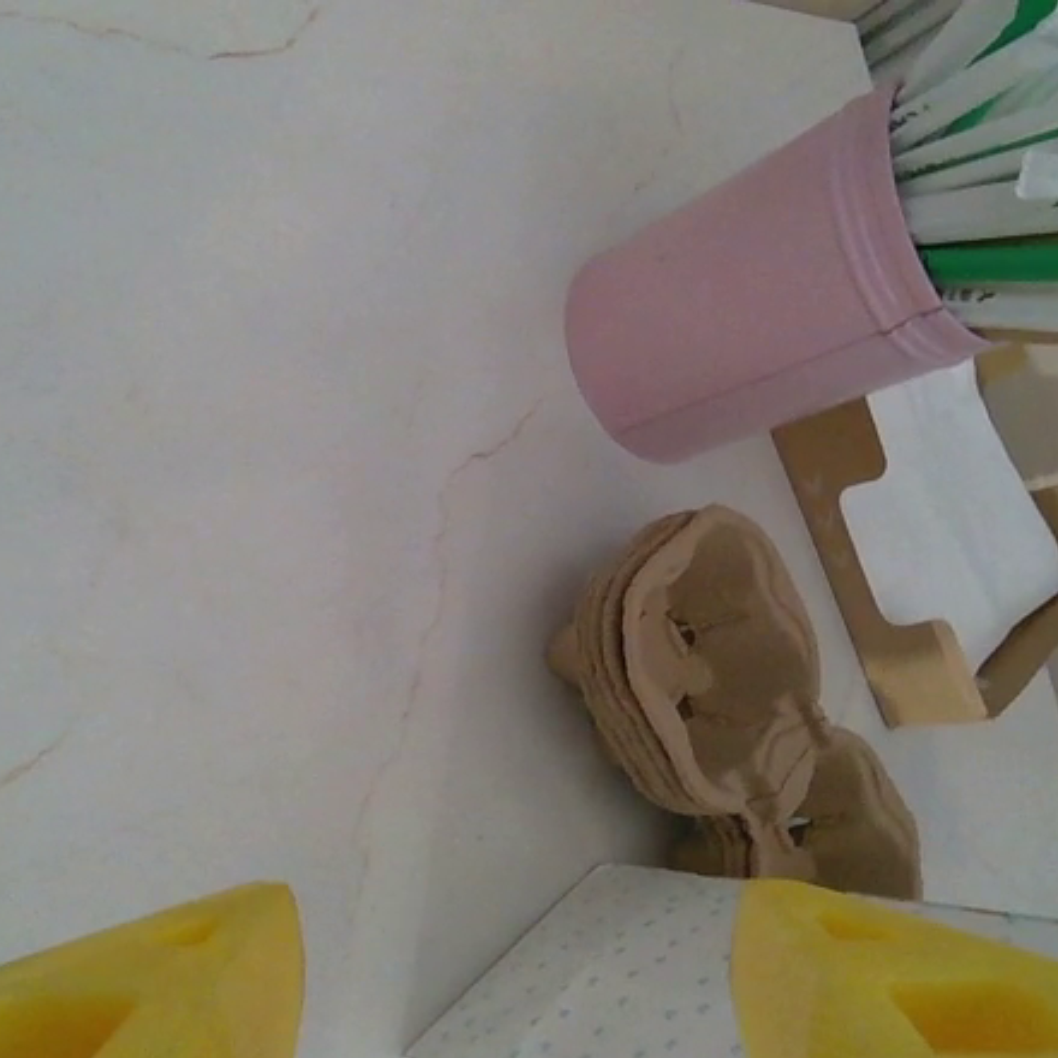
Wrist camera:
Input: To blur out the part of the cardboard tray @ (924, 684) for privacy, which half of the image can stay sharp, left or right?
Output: left
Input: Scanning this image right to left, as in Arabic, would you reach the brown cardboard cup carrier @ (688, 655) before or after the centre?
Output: before
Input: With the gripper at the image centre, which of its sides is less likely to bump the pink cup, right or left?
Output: left
